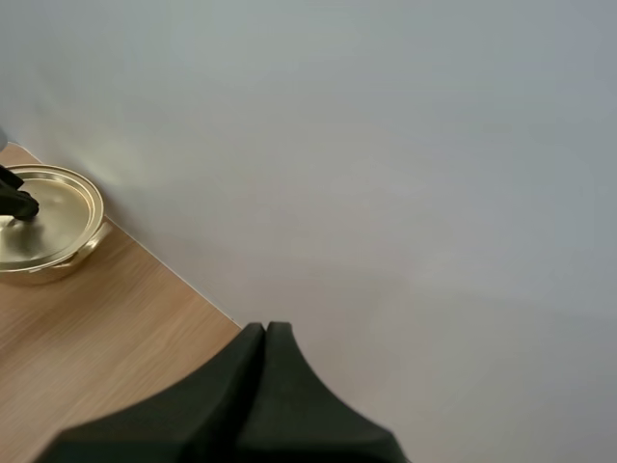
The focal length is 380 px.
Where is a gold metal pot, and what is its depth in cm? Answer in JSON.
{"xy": [43, 248], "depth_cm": 43.8}
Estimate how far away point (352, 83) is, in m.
0.214
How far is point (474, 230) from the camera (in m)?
0.227
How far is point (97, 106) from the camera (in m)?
0.388
